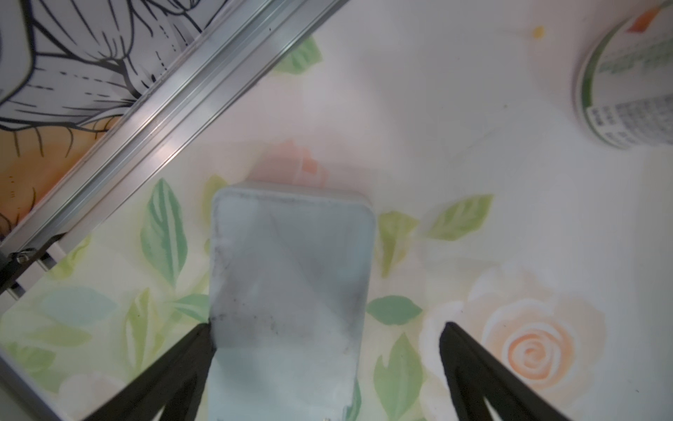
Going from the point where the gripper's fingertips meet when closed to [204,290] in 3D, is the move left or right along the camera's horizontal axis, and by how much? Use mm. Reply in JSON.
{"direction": "left", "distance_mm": 64}

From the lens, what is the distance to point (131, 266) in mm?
123

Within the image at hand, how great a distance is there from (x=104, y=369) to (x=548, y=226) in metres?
0.240

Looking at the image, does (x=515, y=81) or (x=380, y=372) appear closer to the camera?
(x=515, y=81)

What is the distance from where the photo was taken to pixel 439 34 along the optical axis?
0.099m

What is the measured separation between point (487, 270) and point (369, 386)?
82 mm

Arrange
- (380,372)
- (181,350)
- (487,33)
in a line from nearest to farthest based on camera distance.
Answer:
(181,350) → (487,33) → (380,372)

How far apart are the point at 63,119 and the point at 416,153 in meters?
0.179

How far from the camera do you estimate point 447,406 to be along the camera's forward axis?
0.124m

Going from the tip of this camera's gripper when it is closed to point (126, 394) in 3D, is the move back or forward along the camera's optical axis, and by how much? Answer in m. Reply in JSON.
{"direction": "back", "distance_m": 0.036}

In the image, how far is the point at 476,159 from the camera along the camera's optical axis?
0.346 feet

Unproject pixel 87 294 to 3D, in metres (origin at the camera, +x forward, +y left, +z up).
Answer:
(0.126, 0.129, -0.045)

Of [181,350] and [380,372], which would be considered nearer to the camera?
[181,350]

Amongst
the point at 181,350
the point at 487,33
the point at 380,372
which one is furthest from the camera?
the point at 380,372

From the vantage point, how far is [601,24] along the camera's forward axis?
0.094 meters

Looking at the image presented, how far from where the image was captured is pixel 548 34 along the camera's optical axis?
0.096 meters

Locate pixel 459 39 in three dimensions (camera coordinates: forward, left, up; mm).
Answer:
(99, -55, 64)

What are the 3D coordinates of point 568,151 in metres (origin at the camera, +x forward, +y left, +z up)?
(0.103, -0.104, 0.021)

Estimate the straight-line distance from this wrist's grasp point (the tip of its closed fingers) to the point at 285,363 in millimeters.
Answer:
21

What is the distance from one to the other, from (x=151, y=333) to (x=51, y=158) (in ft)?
0.326

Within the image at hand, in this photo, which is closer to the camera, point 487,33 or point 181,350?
point 181,350

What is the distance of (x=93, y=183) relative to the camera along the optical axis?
4.71 inches

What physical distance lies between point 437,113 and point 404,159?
23 millimetres

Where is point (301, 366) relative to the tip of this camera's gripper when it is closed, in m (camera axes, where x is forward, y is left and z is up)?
(0.002, 0.011, -0.012)

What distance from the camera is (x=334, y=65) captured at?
0.342ft

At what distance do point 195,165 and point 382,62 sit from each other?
97 millimetres

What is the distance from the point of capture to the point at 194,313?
0.124 meters
